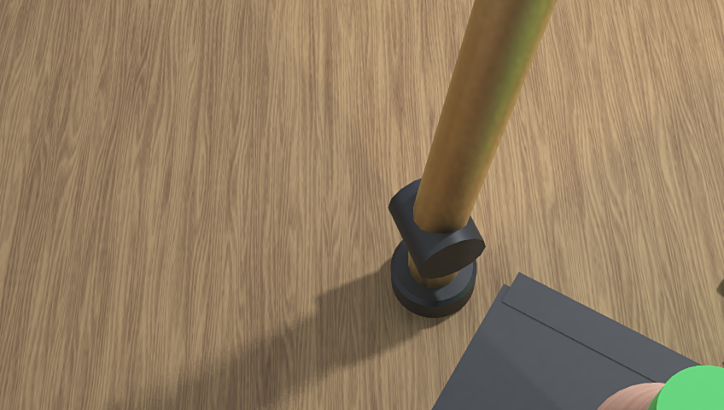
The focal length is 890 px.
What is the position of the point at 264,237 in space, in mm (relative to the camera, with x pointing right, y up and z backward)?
(-95, -32, -865)

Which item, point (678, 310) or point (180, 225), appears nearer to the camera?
point (678, 310)

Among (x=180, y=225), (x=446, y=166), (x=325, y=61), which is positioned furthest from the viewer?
(x=325, y=61)

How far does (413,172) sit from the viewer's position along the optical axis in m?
0.892

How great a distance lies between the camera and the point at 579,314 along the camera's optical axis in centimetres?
42.4

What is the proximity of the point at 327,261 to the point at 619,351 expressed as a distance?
461mm

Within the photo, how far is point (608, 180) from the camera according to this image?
2.879 ft

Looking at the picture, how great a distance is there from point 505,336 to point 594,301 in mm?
423

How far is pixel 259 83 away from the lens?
0.953 meters

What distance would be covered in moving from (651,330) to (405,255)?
230 mm

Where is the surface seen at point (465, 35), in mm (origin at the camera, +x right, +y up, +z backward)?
(63, 104, -546)

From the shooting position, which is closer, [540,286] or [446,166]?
[540,286]

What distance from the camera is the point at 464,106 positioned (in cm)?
57.7

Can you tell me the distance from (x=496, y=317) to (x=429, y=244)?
280mm

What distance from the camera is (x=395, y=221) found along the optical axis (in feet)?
2.428

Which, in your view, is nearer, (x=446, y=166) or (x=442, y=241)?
(x=446, y=166)

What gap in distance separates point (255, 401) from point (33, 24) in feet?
1.689

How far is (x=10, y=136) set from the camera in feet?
3.068

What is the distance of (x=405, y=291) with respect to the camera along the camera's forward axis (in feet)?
2.609

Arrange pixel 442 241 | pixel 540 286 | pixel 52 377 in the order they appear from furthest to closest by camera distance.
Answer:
pixel 52 377, pixel 442 241, pixel 540 286

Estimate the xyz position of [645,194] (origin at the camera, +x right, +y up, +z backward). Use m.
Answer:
(0.275, 0.010, -0.869)

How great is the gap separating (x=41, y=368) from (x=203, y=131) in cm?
28.3

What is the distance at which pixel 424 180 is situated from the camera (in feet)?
2.207
